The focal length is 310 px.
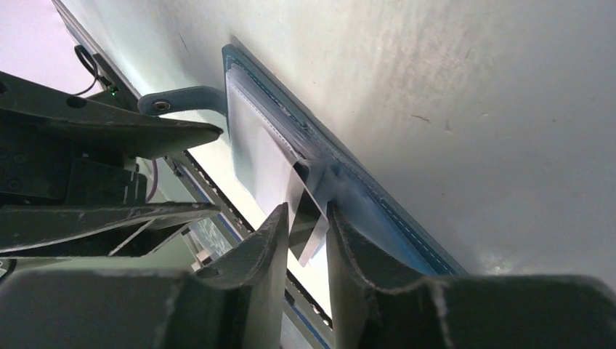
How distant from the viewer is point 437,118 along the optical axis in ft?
0.276

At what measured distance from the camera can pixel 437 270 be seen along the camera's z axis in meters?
0.109

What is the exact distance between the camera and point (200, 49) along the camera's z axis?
0.180 m

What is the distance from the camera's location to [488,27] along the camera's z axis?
0.064 meters

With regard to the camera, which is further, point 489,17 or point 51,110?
point 51,110

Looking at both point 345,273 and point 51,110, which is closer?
point 345,273

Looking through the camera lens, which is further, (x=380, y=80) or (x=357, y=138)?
(x=357, y=138)

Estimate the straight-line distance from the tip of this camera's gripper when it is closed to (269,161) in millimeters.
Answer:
29

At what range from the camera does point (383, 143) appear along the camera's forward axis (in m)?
0.105

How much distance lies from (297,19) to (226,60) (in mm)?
55

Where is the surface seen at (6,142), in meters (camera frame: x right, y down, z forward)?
(-0.164, -0.017, 0.167)

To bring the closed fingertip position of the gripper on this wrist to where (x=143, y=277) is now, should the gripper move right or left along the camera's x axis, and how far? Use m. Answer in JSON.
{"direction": "left", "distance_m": 0.016}

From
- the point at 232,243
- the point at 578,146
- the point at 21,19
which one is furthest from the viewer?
the point at 21,19

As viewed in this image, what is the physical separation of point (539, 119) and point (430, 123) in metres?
0.026

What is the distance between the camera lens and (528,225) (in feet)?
0.262

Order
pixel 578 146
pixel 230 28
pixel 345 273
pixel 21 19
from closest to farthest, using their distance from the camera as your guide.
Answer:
pixel 578 146 → pixel 345 273 → pixel 230 28 → pixel 21 19

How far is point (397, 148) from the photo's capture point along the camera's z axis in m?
0.101

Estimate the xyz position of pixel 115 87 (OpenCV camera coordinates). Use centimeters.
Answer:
(-27.8, -12.4, 44.1)

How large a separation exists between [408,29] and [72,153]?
208 mm

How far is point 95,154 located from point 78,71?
2.088 ft

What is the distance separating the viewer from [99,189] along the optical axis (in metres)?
0.200

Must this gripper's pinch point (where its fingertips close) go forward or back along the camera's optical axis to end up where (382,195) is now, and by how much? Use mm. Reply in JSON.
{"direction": "back", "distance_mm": 32}

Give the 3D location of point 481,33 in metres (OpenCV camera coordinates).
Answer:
(0.036, -0.030, 0.065)

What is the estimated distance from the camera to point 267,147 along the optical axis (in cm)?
14.4

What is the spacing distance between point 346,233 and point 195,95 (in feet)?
0.420

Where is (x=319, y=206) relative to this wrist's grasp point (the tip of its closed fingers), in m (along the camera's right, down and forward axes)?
(0.006, -0.002, -0.008)

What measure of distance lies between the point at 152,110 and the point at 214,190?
0.591 feet
